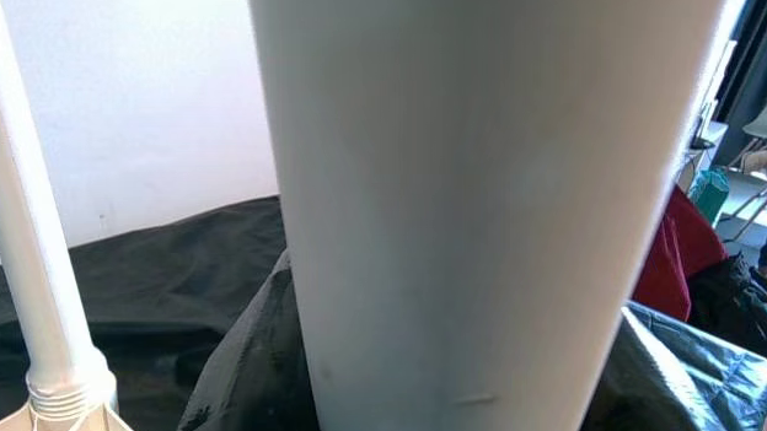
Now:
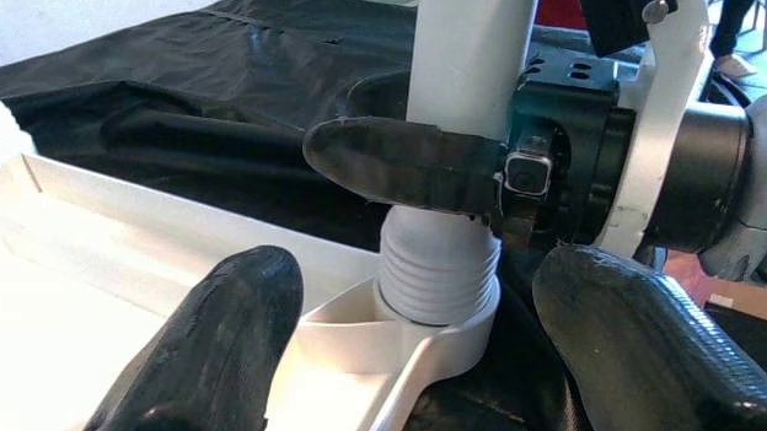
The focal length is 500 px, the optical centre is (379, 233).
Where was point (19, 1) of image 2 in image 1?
[128, 213]
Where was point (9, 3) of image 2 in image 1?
[120, 214]
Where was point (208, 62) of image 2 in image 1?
hidden
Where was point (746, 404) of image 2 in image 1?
on the gripper
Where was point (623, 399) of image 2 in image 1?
on the gripper
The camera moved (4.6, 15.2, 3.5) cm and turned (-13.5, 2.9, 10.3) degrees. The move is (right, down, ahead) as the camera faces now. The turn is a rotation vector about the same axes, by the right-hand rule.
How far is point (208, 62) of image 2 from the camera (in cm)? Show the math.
Match in image 1: hidden, so can't triangulate
Depth ≈ 47.5 cm
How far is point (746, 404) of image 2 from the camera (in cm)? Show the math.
Match in image 1: it moves with the camera, so can't triangulate
Depth ≈ 5.5 cm
